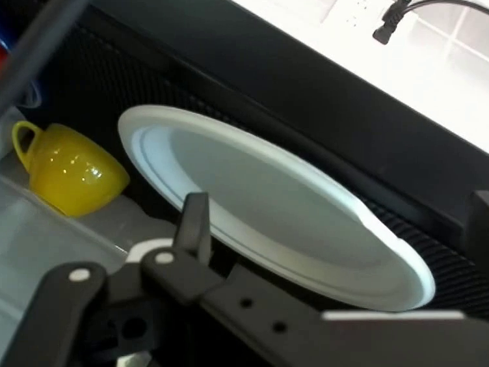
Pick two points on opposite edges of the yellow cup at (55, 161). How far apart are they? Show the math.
True span ≈ 11.2 cm
Edges: (12, 129), (109, 202)
Span in pixels = √((109 - 12)² + (202 - 129)²) = 121 px
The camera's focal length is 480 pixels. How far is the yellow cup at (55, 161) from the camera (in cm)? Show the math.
Distance from the camera = focal length · true span / span in pixels = 480 · 11.2 / 121 = 44.4 cm
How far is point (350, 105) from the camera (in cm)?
24.3
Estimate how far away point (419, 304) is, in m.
0.273
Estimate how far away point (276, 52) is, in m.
0.247
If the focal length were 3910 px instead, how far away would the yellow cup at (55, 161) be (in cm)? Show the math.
Distance from the camera = focal length · true span / span in pixels = 3910 · 11.2 / 121 = 361.9 cm
